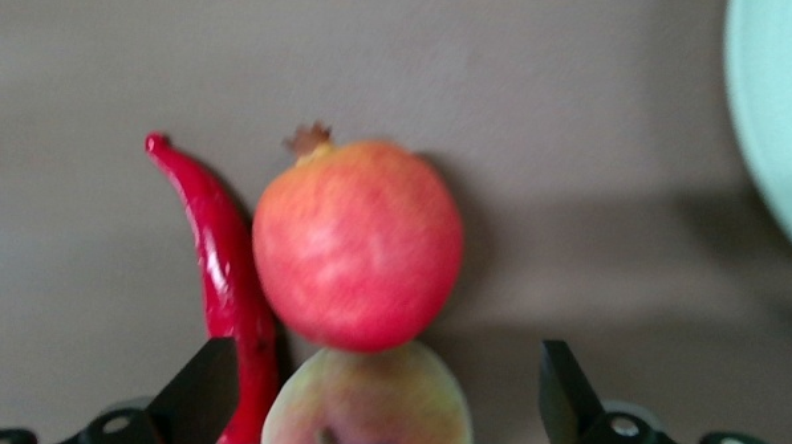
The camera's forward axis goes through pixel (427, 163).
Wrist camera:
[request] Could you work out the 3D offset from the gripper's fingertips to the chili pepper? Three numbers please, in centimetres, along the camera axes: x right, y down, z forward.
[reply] (-7.9, 0.8, 7.6)
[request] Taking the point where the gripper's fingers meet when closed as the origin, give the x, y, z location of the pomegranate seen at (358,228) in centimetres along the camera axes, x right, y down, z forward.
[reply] (-1.2, -3.8, 0.6)
